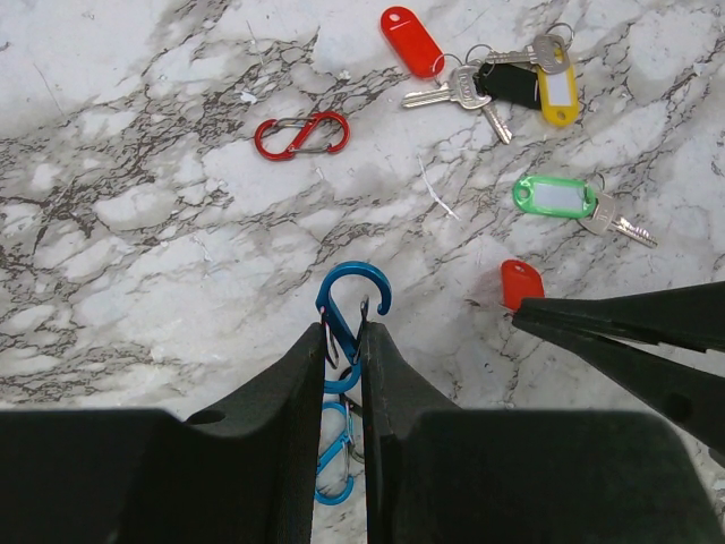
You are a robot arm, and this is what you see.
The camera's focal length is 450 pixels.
> Once the picture is rotated 180 degrees, which would have the smaller top-origin y pixel value, the red tag at pixel (403, 31) or the red clip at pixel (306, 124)?
The red clip
> Would pushing the red clip to the left, as seen from the camera, move it toward the green-tagged key at pixel (557, 197)?
No
> To keep the green-tagged key at pixel (557, 197) in view, which half of the photo should you cover, the left or right?
Left
> Once the picture is rotated 180 degrees, which would have the larger top-origin y pixel value, the red tag at pixel (403, 31) or the green-tagged key at pixel (557, 197)?
The red tag
